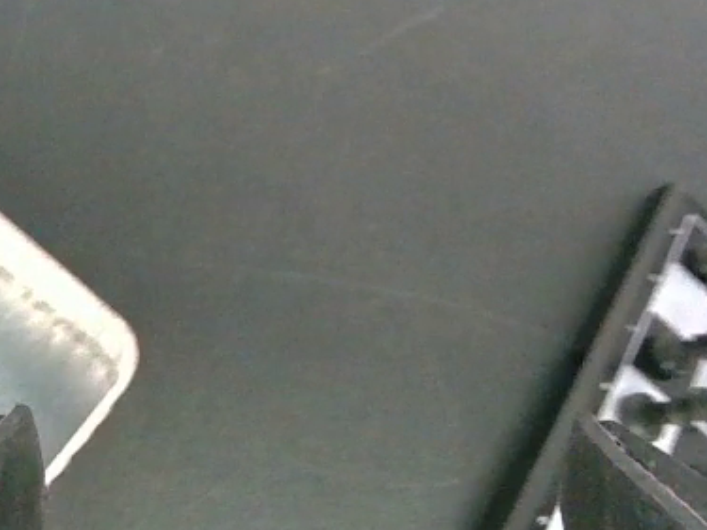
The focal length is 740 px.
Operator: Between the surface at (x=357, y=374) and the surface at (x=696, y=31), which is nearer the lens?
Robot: the surface at (x=357, y=374)
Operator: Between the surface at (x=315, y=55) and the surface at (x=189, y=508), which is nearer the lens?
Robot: the surface at (x=189, y=508)
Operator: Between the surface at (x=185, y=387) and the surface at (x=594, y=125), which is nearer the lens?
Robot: the surface at (x=185, y=387)
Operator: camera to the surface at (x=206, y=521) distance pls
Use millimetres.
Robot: 247 mm
